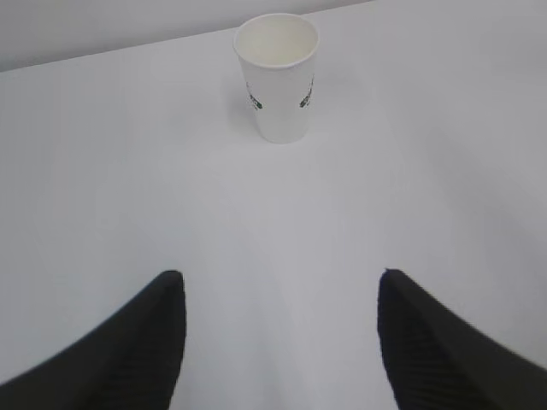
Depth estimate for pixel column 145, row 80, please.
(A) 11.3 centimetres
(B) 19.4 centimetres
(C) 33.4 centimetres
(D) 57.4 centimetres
(D) 57.4 centimetres
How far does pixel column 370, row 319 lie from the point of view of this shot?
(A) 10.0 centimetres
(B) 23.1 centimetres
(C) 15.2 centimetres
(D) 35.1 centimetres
(D) 35.1 centimetres
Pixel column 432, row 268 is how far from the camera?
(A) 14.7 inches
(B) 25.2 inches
(A) 14.7 inches
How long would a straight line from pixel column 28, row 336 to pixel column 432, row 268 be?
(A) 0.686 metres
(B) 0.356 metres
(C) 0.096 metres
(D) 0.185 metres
(B) 0.356 metres
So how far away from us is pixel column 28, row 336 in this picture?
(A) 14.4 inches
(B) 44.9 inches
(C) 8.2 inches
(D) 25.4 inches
(A) 14.4 inches
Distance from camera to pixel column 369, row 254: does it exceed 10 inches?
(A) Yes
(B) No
(A) Yes
